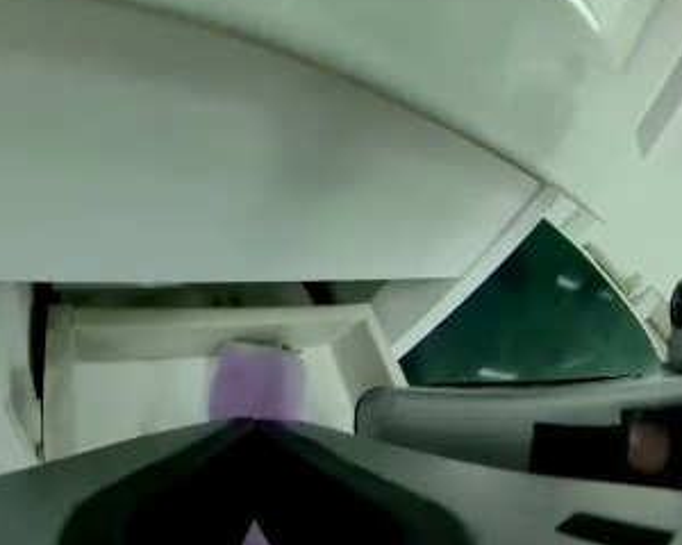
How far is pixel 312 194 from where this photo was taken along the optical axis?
11.9 cm

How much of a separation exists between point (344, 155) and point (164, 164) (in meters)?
0.058

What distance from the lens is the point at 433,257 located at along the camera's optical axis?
216 millimetres

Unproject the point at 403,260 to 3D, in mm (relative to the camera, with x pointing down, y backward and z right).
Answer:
(-7, -198, 35)

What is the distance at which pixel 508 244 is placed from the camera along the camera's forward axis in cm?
26.6

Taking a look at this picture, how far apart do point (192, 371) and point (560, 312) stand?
2.411ft

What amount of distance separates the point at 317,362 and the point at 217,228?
0.230m

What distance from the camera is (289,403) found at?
0.753 feet

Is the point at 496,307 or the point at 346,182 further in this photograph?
the point at 496,307

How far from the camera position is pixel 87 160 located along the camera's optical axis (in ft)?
0.216

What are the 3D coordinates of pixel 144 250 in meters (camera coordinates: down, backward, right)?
(-0.007, -0.100, -0.064)

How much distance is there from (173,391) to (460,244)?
0.218 meters

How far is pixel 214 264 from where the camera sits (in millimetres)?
123

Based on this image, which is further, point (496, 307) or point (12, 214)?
point (496, 307)

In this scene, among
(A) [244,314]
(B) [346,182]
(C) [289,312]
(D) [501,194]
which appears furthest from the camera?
(C) [289,312]

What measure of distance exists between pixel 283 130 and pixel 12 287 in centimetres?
12.4

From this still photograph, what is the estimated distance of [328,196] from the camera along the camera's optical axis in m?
0.123

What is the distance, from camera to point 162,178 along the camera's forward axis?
0.083 meters

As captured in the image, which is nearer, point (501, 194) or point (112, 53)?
point (112, 53)

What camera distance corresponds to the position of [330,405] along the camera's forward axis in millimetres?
299

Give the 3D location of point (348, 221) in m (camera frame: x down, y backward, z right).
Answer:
(-0.021, -0.143, 0.004)

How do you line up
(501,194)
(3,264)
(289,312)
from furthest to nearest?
1. (289,312)
2. (501,194)
3. (3,264)

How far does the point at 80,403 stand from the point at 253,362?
0.396ft
